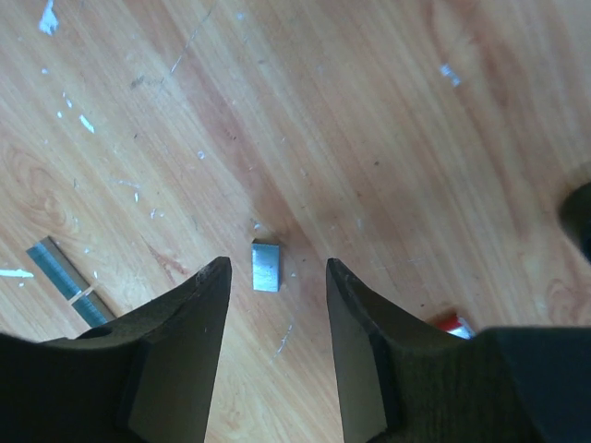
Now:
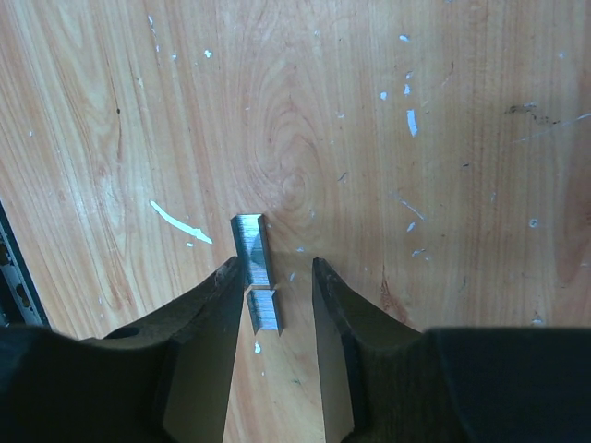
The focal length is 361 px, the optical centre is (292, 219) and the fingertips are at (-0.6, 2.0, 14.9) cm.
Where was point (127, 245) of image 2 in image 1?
out of view
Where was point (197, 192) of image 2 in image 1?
[1, 241]
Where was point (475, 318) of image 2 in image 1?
[219, 244]
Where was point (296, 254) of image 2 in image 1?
[87, 255]
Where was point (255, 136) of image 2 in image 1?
[8, 182]
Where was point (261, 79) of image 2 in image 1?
out of view
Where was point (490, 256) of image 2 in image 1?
[194, 191]
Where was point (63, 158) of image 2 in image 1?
out of view
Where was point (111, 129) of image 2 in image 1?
out of view
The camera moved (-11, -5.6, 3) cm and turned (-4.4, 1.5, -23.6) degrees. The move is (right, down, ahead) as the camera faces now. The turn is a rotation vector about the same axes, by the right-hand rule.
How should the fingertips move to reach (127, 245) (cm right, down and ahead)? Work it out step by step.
Same point in image 1: out of view, so can't triangulate
Estimated depth ≈ 17.8 cm
Right of the camera = (x - centre x) × depth / focal length = (127 - 292) × 17.8 / 361 = -8.1 cm
Down from the camera = (y - centre y) × depth / focal length = (245 - 219) × 17.8 / 361 = 1.3 cm
From the fingertips = (right, down, depth) - fingertips = (-8.1, 1.3, 17.8) - (-0.6, 2.0, 14.9) = (-7.5, -0.7, 2.9) cm
Between the fingers? no
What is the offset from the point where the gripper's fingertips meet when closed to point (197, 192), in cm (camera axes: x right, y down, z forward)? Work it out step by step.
Same point in image 1: (1, 241)
Lens distortion: small
Corrected for the turn = (1, 241) rotated by (4.4, -1.5, 23.6) degrees = (4, 90)
Disparity in x = 4 - 197 = -193 px
Pixels from centre = 4 - 292 = -288 px
Depth = (focal length × move right - pixels from centre × move ahead) / disparity = (361 × (-11) - (-288) × 3) / (-193) = (-3971 - (-864)) / (-193) = -3107 / (-193) = 16.1 cm
Right of the camera = (x - centre x) × depth / focal length = (197 - 292) × 16.1 / 361 = -4.2 cm
Down from the camera = (y - centre y) × depth / focal length = (192 - 219) × 16.1 / 361 = -1.2 cm
From the fingertips = (right, down, depth) - fingertips = (-4.2, -1.2, 16.1) - (-0.6, 2.0, 14.9) = (-3.6, -3.2, 1.2) cm
Between the fingers? no
